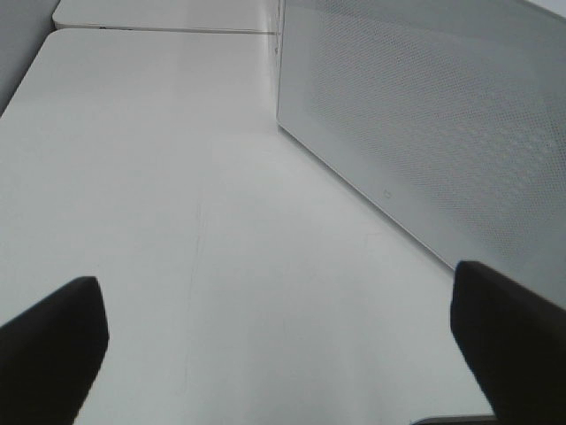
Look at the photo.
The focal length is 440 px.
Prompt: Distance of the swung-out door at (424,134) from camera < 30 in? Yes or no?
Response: Yes

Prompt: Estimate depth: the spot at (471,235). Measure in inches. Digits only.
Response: 14.8

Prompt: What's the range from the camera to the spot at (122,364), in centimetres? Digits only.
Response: 35.2

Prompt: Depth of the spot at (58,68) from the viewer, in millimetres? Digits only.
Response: 612

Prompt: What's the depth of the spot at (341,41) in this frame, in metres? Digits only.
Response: 0.394

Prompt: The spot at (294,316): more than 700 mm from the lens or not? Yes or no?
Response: No

